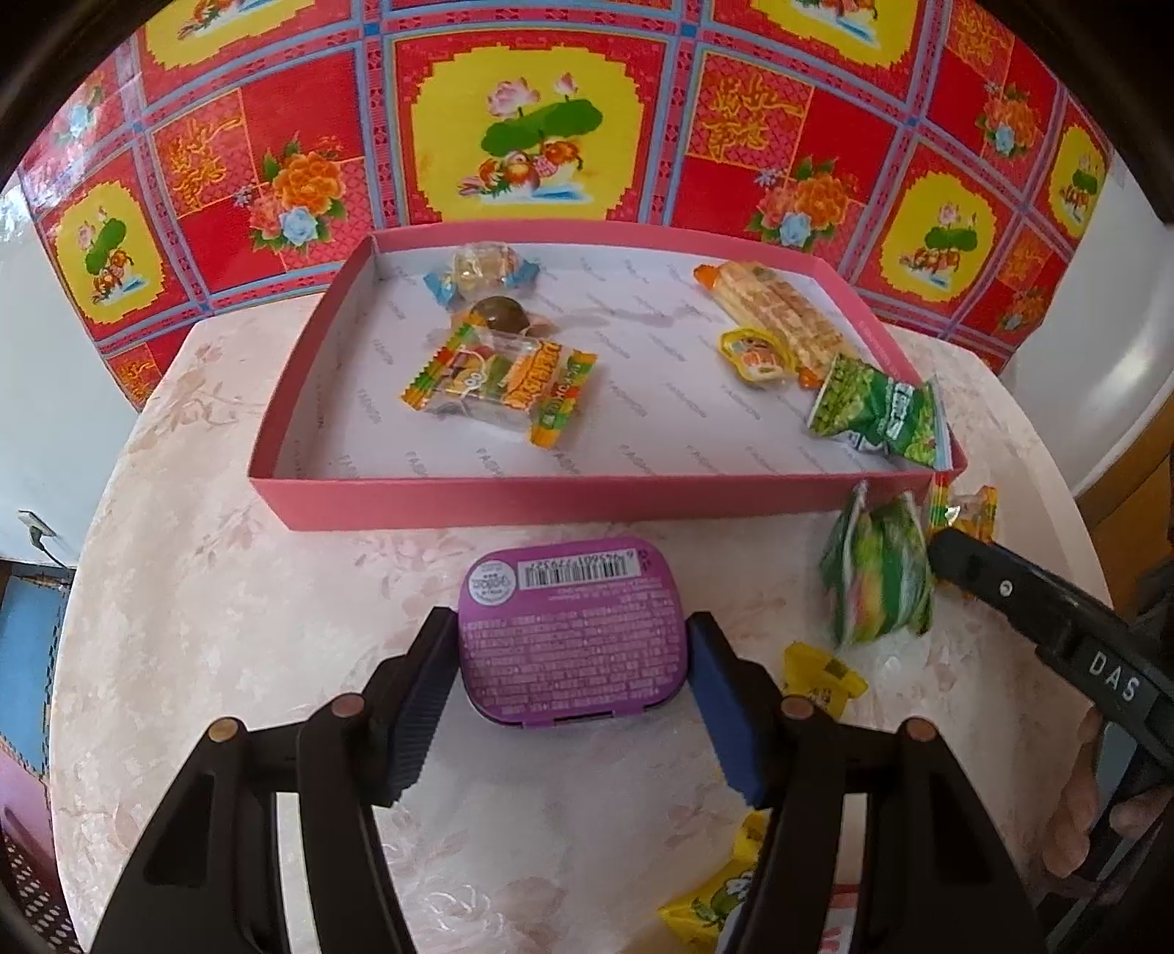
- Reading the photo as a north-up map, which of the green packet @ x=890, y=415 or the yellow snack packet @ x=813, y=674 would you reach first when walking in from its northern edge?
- The green packet.
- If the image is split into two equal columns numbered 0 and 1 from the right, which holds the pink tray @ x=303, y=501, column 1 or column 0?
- Column 1.
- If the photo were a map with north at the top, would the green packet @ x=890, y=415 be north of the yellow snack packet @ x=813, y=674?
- Yes.
